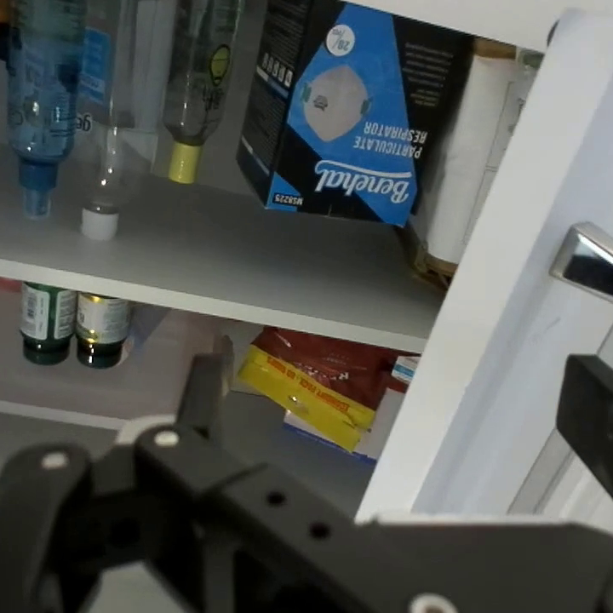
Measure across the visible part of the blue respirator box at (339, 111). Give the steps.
Actual size ≈ 16.5 cm
Opposite edges: (250, 93), (444, 133)
Size in pixels = √((444 − 250)² + (133 − 93)²) = 198 px
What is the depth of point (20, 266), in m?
0.476
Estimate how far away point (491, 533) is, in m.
0.093
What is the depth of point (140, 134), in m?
0.494
